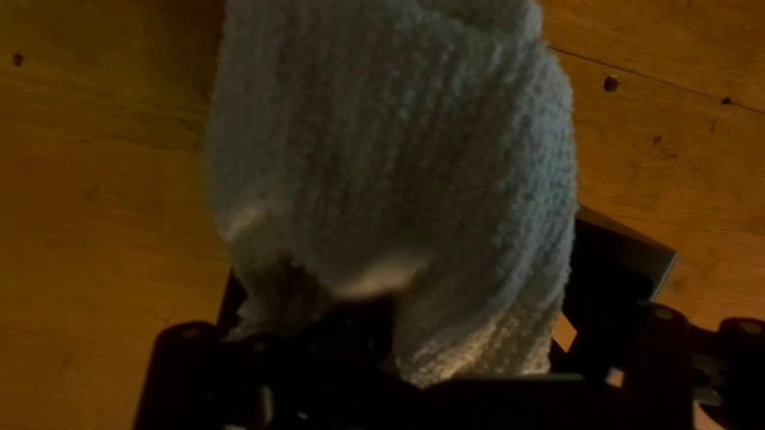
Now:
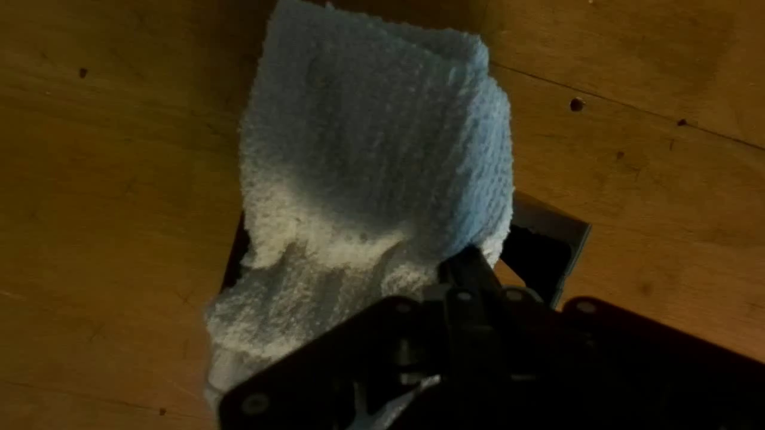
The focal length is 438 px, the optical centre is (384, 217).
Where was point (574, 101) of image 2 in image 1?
[607, 80]
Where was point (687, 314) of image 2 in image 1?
[719, 308]
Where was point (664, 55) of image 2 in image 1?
[711, 23]
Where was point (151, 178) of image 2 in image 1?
[115, 186]
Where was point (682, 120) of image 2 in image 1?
[727, 99]
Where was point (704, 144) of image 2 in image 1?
[748, 125]
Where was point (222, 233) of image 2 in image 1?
[204, 245]
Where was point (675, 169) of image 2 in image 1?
[715, 153]
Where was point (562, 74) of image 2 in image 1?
[595, 49]
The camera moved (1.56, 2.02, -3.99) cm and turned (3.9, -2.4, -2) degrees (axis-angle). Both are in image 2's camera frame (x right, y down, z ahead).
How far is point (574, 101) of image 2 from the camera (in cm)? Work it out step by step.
Same point in image 1: (607, 80)
Lens distortion: small
Corrected for the turn = (607, 80) rotated by (-3.9, 2.4, 2) degrees = (630, 118)
Parallax in x = 630 − 574 = 56 px
Pixels from centre = 630 − 384 = 246 px
Depth = (focal length × move right − pixels from centre × move ahead) ÷ parallax = (438 × 1.56 − 246 × (-3.99)) ÷ 56 = (683.28 − (-981.54)) ÷ 56 = 1664.82 ÷ 56 = 29.7 cm
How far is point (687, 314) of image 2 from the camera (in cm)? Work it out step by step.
Same point in image 1: (719, 308)
Lens distortion: small
Corrected for the turn = (719, 308) rotated by (-3.9, 2.4, 2) degrees = (751, 356)
Parallax in x = 751 − 687 = 64 px
Pixels from centre = 751 − 384 = 367 px
Depth = (focal length × move right − pixels from centre × move ahead) ÷ parallax = (438 × 1.56 − 367 × (-3.99)) ÷ 64 = (683.28 − (-1464.33)) ÷ 64 = 2147.61 ÷ 64 = 33.6 cm
